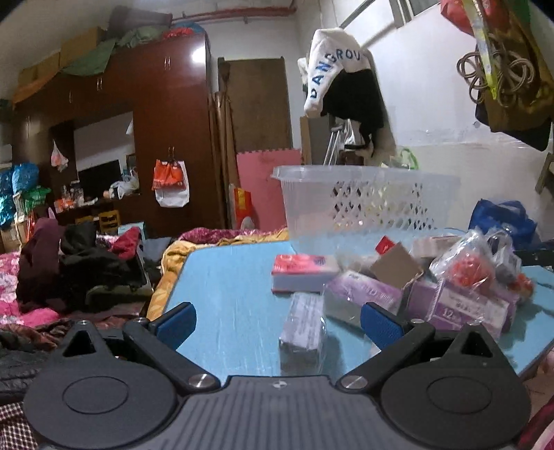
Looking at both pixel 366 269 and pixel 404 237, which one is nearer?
pixel 366 269

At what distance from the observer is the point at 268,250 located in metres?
0.41

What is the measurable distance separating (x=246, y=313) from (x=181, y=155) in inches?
91.53

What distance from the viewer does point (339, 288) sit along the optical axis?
0.714ft

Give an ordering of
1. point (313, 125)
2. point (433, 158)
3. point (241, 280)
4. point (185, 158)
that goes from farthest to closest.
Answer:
point (313, 125) → point (185, 158) → point (433, 158) → point (241, 280)

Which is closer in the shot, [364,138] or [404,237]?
[404,237]

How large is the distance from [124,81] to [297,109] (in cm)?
195.4

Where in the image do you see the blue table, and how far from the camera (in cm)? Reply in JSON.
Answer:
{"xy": [225, 294], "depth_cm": 28.1}

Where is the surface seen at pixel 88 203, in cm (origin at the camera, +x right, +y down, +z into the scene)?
(-199.8, -45.6, 217.3)

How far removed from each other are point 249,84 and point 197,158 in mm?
1146

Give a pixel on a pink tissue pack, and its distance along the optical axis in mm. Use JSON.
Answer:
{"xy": [302, 272], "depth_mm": 273}

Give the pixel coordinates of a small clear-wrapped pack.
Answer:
(302,323)

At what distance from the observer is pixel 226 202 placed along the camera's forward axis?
2.57 metres

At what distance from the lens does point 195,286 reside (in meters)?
0.30

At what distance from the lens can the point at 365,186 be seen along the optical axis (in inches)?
11.82

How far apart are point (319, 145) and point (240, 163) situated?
878 millimetres

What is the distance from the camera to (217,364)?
17.6 cm

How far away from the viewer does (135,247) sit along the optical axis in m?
0.92

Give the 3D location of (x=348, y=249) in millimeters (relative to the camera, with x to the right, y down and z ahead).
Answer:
(94, 4, 334)

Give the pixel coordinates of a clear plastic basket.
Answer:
(311, 204)

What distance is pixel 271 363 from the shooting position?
0.583ft
